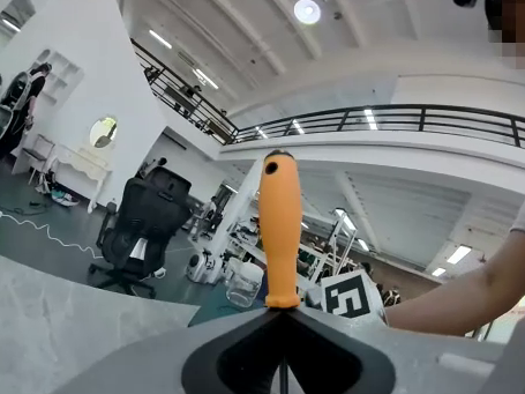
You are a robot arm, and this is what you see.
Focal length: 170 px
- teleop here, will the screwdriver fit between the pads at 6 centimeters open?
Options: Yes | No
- Yes
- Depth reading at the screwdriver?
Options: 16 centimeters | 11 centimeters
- 11 centimeters
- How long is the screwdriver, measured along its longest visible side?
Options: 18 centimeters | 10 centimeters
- 10 centimeters
